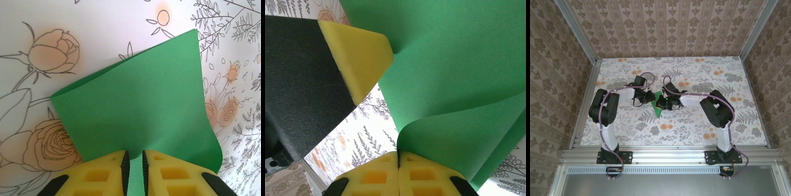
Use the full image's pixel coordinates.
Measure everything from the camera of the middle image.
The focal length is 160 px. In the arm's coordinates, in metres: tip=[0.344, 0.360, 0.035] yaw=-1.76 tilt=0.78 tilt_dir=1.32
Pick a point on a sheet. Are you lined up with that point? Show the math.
Sheet: at (452, 61)
Going straight down, the gripper lands at: (420, 141)
Error right in the image ≈ 0.017 m
Error up in the image ≈ 0.055 m
Image right, in the arm's axes = (cos(yaw), sin(yaw)) = (cos(-1.76), sin(-1.76)) = (-0.188, -0.982)
Image up, in the arm's axes = (-sin(yaw), cos(yaw)) = (0.982, -0.188)
Move = error right × image right + error up × image up = 0.017 × (-0.188, -0.982) + 0.055 × (0.982, -0.188) = (0.051, -0.027) m
Target = tip + move = (0.344, 0.360) + (0.051, -0.027) = (0.395, 0.333) m
Length of the move = √(0.051² + (-0.027)²) = 0.058 m
Lined up (within 0.02 m)? 0.058 ≥ 0.02, so no
